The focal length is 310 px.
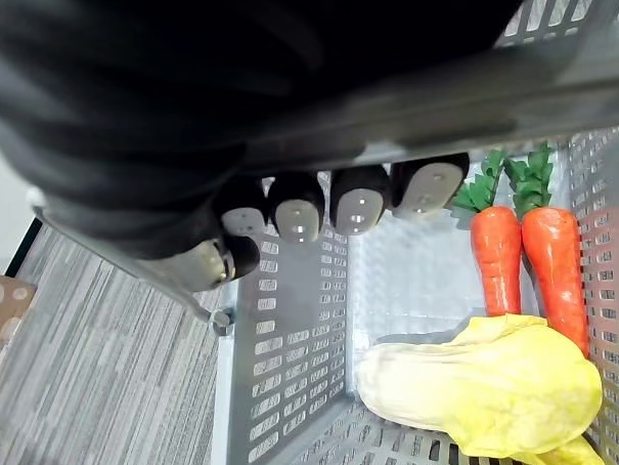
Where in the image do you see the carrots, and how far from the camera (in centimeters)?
[497,254], 29.4 centimeters

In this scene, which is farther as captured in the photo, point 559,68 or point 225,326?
point 225,326

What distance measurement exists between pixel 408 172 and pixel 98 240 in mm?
79

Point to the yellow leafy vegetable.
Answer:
[476, 388]

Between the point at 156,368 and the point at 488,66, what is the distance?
1.135 meters

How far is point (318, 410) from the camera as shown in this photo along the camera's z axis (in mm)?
265

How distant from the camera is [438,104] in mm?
62

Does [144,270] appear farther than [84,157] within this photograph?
Yes

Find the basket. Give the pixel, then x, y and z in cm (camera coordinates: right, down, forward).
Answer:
(292, 325), at (-1.4, 7.3, 24.0)

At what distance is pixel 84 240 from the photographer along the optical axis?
2.74 inches

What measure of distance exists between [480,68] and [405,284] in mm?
311

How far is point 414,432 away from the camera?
0.883 feet

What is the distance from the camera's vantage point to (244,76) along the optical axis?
0.054 meters

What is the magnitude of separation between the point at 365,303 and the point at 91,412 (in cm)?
111.1

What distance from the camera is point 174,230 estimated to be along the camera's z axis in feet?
0.240

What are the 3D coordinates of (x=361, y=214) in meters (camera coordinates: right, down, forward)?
(0.015, -0.005, 0.092)

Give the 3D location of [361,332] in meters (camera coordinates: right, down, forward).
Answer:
(0.057, 0.110, 0.337)

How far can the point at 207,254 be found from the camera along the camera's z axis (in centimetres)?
9.0

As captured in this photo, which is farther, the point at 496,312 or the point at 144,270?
the point at 496,312

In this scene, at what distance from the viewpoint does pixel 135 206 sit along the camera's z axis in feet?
0.204
